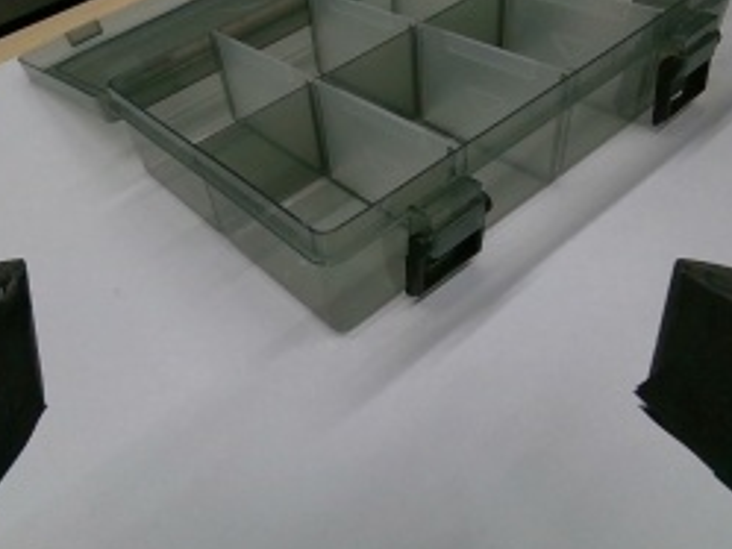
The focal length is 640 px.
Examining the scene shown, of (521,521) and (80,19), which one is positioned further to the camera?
(80,19)

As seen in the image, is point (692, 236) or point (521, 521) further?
point (692, 236)

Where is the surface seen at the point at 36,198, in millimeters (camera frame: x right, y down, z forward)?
(-137, -32, 253)

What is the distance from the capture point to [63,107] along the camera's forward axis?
30.6 cm

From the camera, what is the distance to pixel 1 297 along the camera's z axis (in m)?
0.078

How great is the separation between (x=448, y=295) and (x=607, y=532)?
0.255 feet

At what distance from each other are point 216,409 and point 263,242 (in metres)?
0.053

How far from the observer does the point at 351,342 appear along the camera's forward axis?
0.187 meters

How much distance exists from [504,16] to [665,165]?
3.42 inches

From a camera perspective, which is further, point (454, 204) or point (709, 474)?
point (454, 204)

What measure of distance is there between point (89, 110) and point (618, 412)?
10.42 inches

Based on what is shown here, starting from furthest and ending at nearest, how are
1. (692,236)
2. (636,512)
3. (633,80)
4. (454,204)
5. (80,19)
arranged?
(80,19)
(633,80)
(692,236)
(454,204)
(636,512)

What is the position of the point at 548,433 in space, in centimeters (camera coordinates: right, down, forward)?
(4.4, 3.9, 16.2)

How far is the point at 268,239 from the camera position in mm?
189

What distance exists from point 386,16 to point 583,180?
0.310 ft

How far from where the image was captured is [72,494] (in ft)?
0.520

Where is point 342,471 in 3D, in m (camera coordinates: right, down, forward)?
(-0.006, 0.049, 0.158)

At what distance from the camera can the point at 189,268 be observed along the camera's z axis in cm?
21.5

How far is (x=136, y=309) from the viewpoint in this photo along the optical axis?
0.666 feet

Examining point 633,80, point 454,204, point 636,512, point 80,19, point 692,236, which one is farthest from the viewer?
point 80,19

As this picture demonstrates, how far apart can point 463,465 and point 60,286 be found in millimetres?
149

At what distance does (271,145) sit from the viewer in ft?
0.704

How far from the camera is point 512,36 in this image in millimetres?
264
